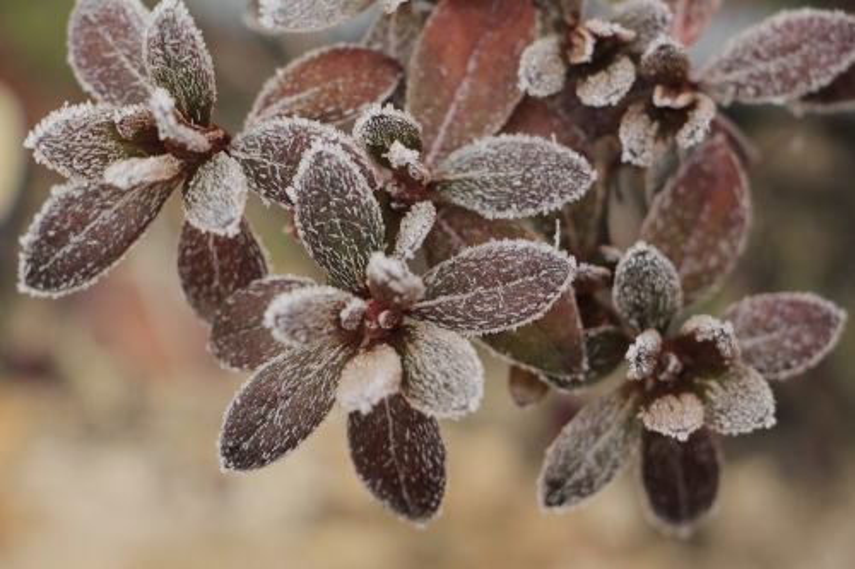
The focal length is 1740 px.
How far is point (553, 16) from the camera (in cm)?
23.3
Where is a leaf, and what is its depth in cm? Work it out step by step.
Position in the image: (701, 217)
Edge pixels: (686, 301), (717, 135)
Size in pixels = sqrt((717 - 686)^2 + (301 - 135)^2) = 169 px
Actual size ≈ 2.3 cm
Depth = focal length * actual size / size in pixels = 1740 * 2.3 / 169 = 23.7 cm
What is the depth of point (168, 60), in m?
0.208
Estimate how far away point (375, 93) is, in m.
0.227
